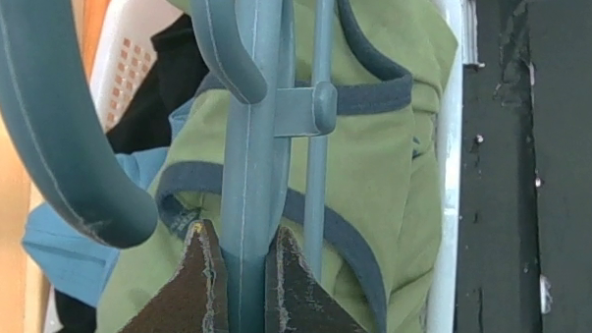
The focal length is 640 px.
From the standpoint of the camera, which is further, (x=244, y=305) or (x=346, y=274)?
(x=346, y=274)

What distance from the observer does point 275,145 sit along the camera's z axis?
133 mm

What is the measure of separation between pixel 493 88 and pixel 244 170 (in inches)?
17.41

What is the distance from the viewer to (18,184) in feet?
1.882

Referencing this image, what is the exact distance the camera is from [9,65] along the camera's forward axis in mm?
62

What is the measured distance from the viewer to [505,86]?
527 mm

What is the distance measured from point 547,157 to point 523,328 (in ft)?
0.431

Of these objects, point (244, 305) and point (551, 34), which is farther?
point (551, 34)

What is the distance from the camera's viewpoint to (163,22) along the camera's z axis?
495 mm

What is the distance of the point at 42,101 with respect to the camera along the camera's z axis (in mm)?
65

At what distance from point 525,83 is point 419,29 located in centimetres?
16.2

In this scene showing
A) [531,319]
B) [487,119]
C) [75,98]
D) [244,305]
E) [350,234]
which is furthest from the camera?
[487,119]

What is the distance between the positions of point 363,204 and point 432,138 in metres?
0.078

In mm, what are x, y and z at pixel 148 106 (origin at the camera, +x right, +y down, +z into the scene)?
(-105, -42, 446)

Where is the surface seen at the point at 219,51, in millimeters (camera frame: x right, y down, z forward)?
(-14, -21, 115)

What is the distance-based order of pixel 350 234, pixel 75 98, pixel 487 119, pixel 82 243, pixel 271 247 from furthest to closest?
pixel 487 119 > pixel 82 243 > pixel 350 234 > pixel 271 247 > pixel 75 98

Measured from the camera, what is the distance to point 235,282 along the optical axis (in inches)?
4.20

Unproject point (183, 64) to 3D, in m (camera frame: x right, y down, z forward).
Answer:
(-0.081, -0.072, 0.447)

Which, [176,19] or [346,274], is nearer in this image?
[346,274]

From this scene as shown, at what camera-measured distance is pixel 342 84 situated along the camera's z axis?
351 millimetres

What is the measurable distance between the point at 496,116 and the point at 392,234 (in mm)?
207

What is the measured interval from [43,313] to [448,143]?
1.093ft

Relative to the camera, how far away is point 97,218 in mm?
78
